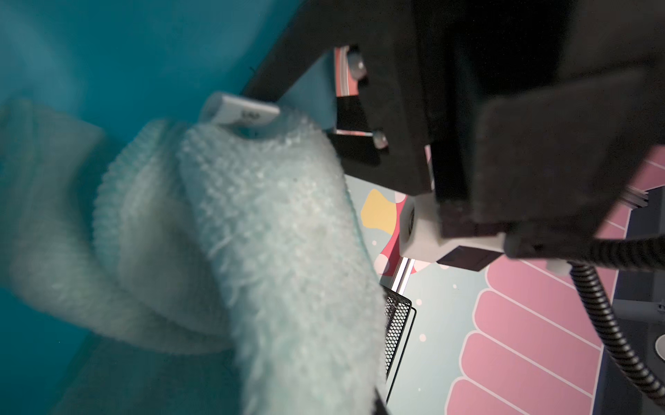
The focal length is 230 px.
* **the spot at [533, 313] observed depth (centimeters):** 57.6
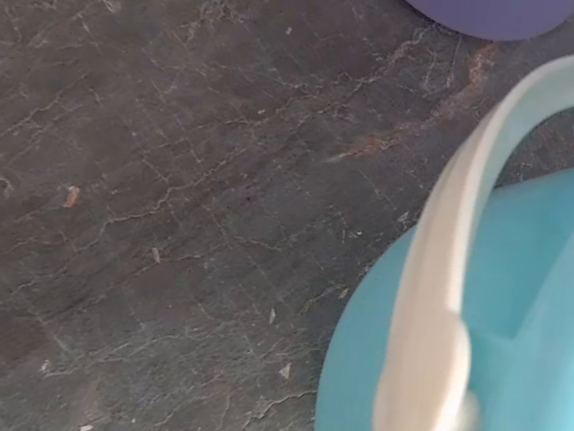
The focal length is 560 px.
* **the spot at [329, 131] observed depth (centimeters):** 29.6
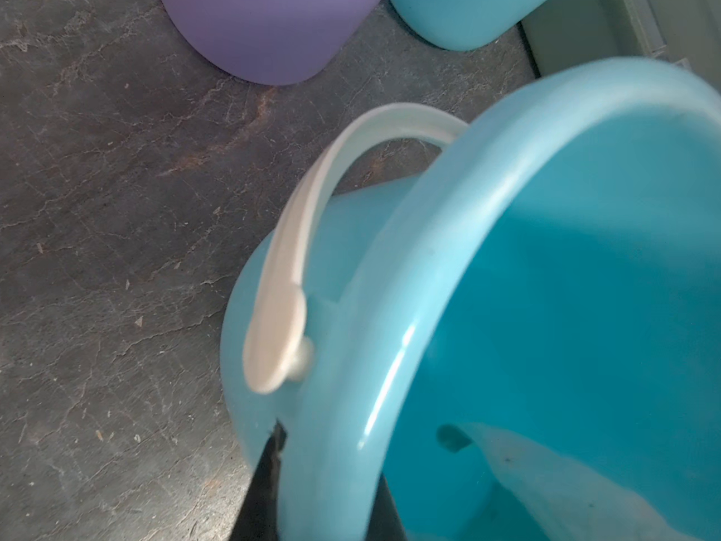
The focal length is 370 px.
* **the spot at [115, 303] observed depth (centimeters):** 22.7
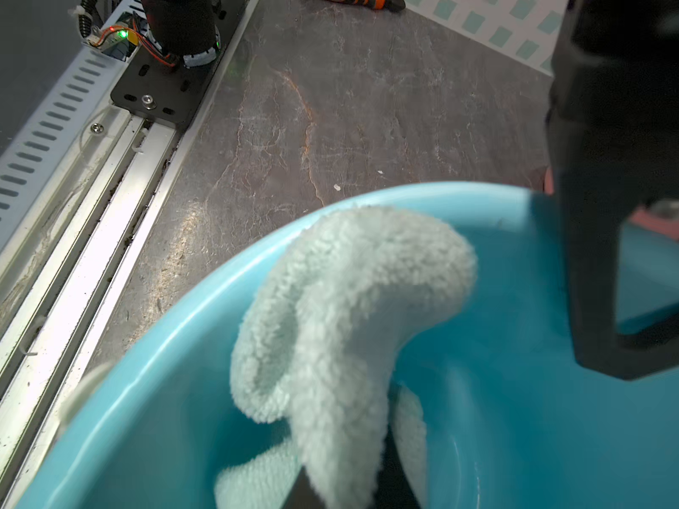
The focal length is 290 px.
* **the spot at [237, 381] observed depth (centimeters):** 7.6
